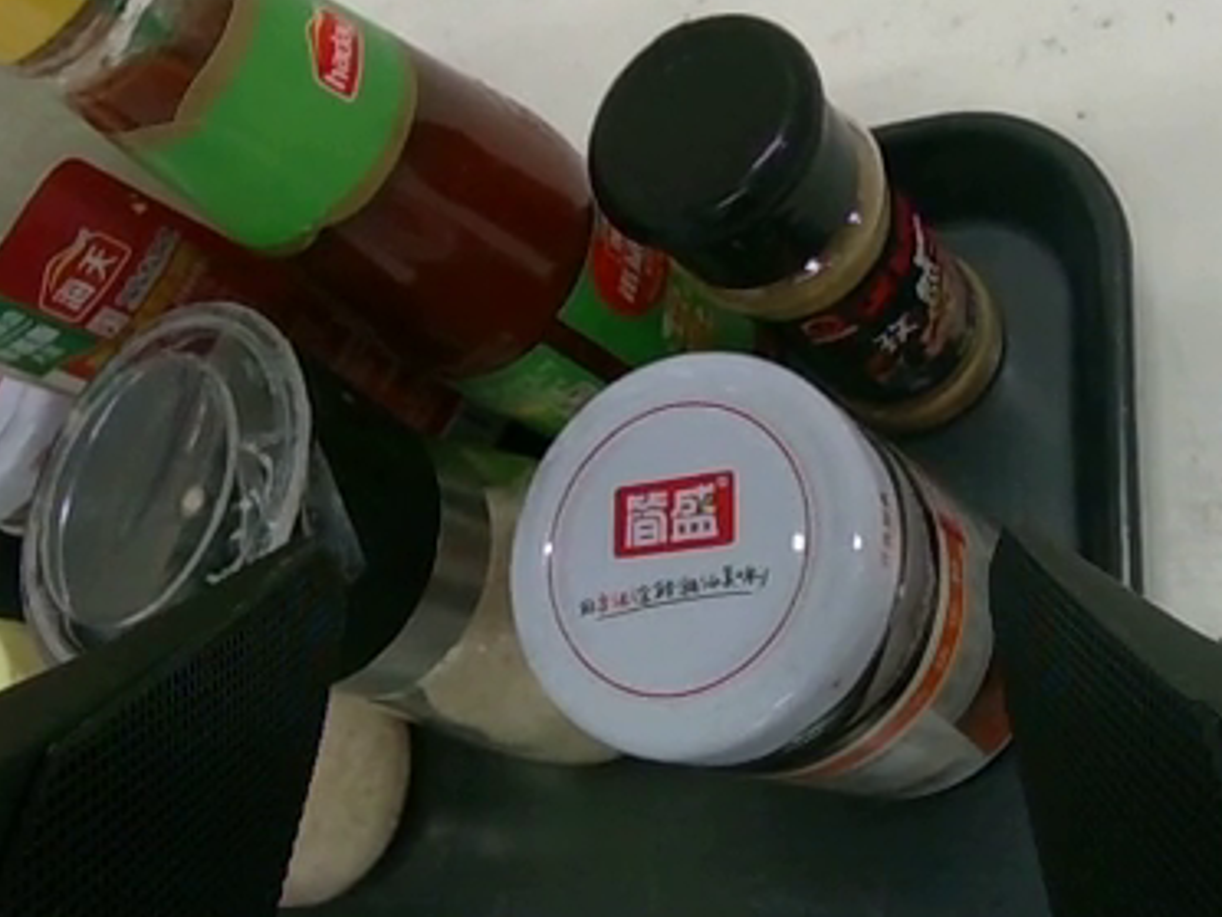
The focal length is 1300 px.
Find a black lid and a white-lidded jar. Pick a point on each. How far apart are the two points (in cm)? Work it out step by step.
Black lid: pixel (724, 165), depth ≈ 19.8 cm
White-lidded jar: pixel (747, 593), depth ≈ 18.3 cm
Offset across the image ≈ 6.3 cm
Depth offset = 19.8 − 18.3 = 1.5 cm
Distance = √(offset across the image² + depth offset²) = √(6.3² + 1.5²) = 6.5 cm
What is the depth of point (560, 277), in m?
0.23
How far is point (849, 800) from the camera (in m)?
0.27
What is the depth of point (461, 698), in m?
0.24
